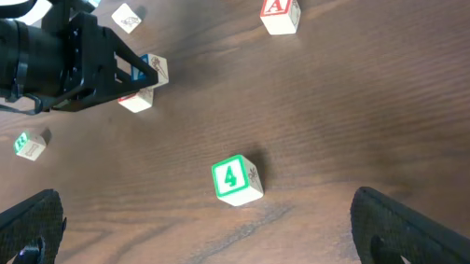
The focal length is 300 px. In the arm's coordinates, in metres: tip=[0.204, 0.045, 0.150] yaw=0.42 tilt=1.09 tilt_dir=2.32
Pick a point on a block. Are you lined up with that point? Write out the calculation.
Block: pixel (239, 189)
Going straight down, the gripper lands at: (324, 257)
Offset right in the image ≈ -0.049 m
Offset up in the image ≈ 0.048 m
Image right, in the arm's axes = (cos(yaw), sin(yaw)) = (cos(0.42), sin(0.42)) = (0.913, 0.408)
Image up, in the arm's axes = (-sin(yaw), cos(yaw)) = (-0.408, 0.913)
Move = offset right × image right + offset up × image up = -0.049 × (0.913, 0.408) + 0.048 × (-0.408, 0.913) = (-0.064, 0.024) m
Target = tip + move = (0.204, 0.045) + (-0.064, 0.024) = (0.140, 0.069) m
Length of the move = √((-0.064)² + 0.024²) = 0.068 m
Lined up (within 0.02 m)? 0.068 ≥ 0.02, so no
